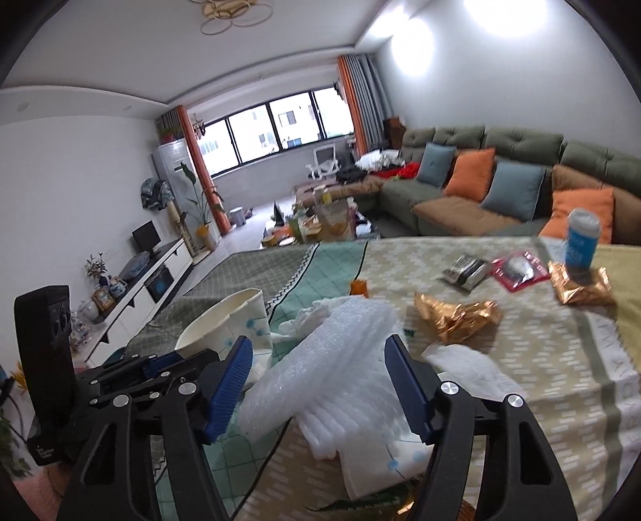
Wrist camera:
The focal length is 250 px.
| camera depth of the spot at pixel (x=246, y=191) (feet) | 15 |
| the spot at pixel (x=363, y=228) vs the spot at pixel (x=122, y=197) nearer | spot at pixel (x=363, y=228) |
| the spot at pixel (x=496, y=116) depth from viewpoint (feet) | 4 |
